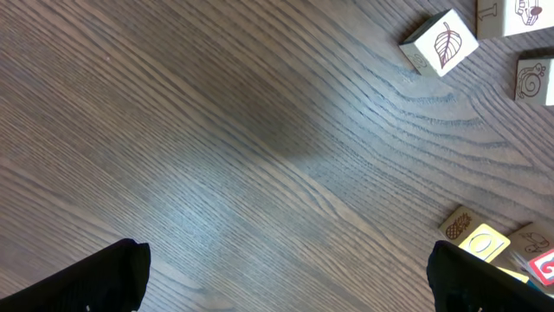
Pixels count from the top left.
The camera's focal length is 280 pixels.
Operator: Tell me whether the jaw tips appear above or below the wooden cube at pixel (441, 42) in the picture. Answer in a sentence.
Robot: In the picture, the jaw tips are below the wooden cube at pixel (441, 42).
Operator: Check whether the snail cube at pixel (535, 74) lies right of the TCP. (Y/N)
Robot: Y
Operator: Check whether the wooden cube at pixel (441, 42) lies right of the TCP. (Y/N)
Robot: Y
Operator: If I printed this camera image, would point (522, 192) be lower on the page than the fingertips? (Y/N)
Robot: N.
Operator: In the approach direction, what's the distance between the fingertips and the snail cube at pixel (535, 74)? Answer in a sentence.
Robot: For the fingertips to be even with the snail cube at pixel (535, 74), the arm must advance 12.4 cm.
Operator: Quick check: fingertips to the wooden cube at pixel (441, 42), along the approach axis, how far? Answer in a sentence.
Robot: The wooden cube at pixel (441, 42) lies ahead of the gripper tips, along the gripper axis, by 12.0 cm.
